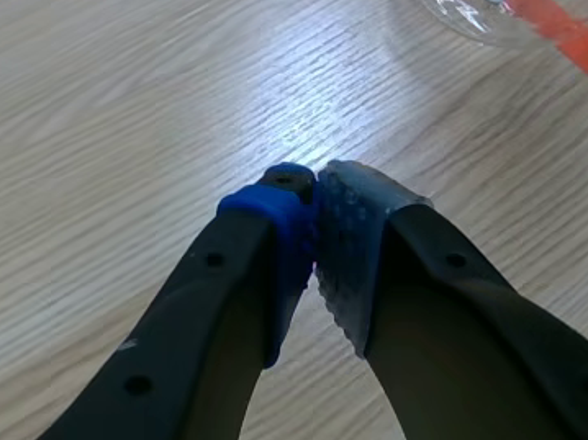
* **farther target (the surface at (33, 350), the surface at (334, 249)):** the surface at (33, 350)
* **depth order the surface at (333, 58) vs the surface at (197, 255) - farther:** the surface at (333, 58)
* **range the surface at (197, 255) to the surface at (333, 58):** 186 mm
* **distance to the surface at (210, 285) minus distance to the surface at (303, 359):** -126 mm
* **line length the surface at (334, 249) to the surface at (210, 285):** 41 mm
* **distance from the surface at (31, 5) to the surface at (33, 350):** 152 mm
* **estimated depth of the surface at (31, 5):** 270 mm
